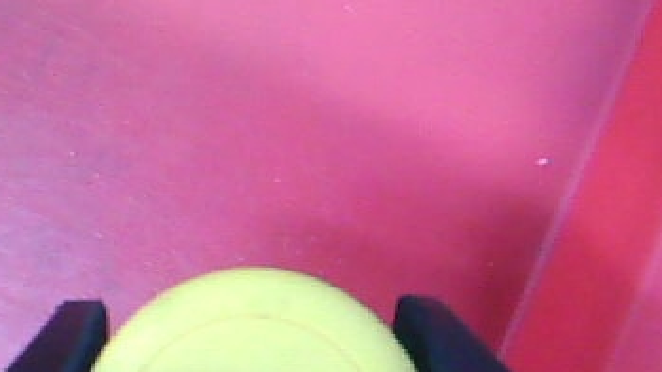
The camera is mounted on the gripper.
[request] What's the approach distance from the fingertips to the red tray? [centimeters] Just the number.
[reply] 10.4
[request] How far left or right should I steer the arm to line up with the red tray? [centimeters]
[reply] 4.6 left
